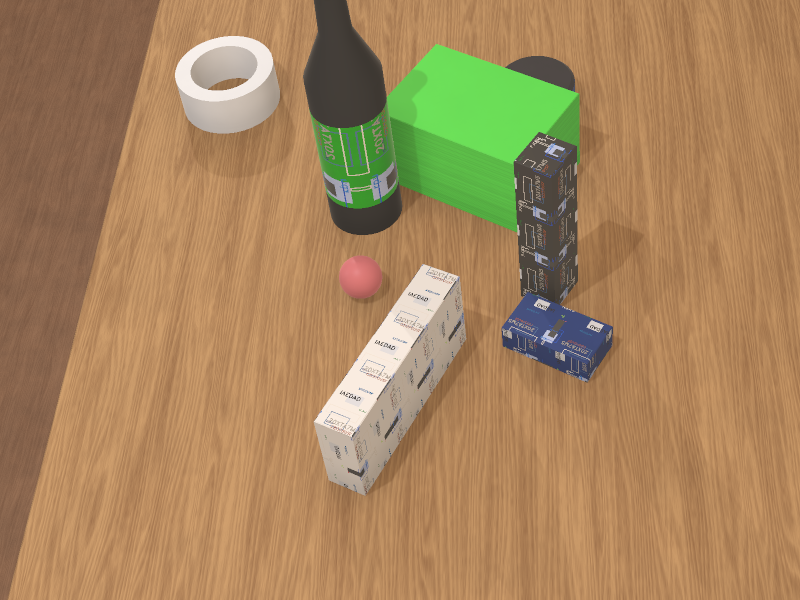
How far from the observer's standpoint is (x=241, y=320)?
137.5cm

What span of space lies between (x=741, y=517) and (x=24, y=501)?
1.525 meters

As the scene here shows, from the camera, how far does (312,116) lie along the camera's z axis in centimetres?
133.5

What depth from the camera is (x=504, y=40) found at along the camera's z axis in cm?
160.9

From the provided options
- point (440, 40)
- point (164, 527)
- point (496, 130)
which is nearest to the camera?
point (164, 527)

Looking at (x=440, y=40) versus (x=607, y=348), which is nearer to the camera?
(x=607, y=348)

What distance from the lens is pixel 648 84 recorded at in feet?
5.039

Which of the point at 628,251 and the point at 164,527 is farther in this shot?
the point at 628,251

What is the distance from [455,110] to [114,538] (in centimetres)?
53.4

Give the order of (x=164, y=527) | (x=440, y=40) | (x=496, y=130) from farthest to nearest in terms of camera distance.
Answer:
(x=440, y=40) → (x=496, y=130) → (x=164, y=527)

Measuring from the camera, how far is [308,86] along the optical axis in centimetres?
130.4

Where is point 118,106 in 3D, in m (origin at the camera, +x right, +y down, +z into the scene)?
(-0.612, -0.421, 3.016)

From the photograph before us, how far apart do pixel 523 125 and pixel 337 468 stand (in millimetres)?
398

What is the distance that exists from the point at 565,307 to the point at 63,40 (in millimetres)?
2182

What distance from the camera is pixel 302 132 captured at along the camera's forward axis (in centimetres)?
154.3

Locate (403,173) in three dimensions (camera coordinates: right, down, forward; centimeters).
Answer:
(0.4, -13.3, 145.5)

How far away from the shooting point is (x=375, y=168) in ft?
4.487

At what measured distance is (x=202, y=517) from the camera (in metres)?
1.232

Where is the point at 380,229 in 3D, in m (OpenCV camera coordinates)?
(-0.020, -0.073, 1.431)

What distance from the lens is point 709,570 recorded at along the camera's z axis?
1147mm

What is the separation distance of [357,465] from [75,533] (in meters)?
0.264

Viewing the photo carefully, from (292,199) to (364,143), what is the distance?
167 millimetres
